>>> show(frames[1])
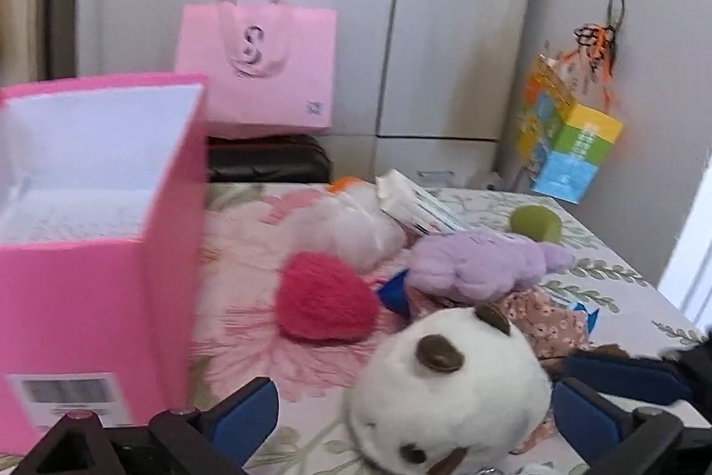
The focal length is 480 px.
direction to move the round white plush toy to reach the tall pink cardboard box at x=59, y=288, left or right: left
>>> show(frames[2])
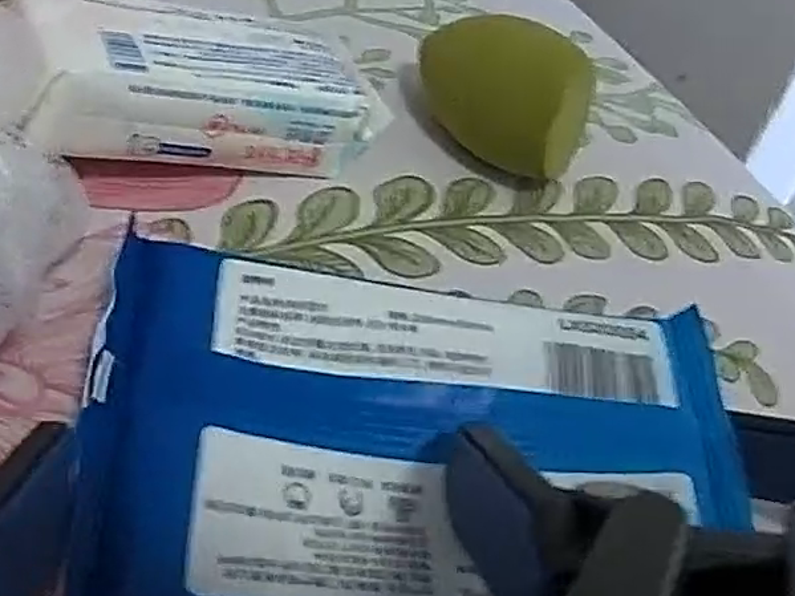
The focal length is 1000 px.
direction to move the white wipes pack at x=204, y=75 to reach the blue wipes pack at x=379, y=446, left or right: right
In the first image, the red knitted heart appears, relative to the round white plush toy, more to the left.
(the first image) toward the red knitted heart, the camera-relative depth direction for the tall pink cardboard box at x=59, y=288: farther
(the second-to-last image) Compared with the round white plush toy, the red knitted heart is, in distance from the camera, farther.
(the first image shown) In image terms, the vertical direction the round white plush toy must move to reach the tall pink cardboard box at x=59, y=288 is up.
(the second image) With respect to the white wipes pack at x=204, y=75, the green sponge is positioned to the right in the frame.
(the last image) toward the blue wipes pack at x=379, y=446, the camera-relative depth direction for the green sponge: closer
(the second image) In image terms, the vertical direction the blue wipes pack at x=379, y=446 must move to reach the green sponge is up.
